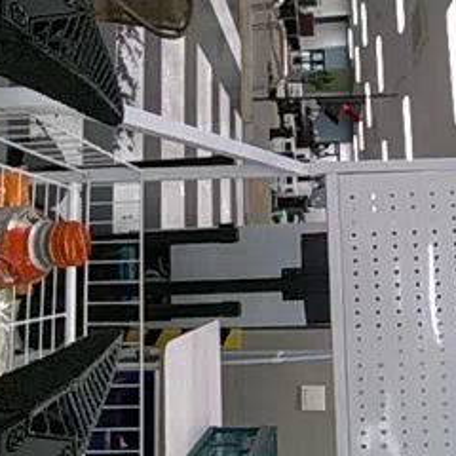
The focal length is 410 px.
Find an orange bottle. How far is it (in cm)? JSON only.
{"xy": [4, 246], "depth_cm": 31.0}
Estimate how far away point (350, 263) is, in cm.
51.5
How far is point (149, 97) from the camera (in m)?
2.89
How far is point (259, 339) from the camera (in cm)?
214.3
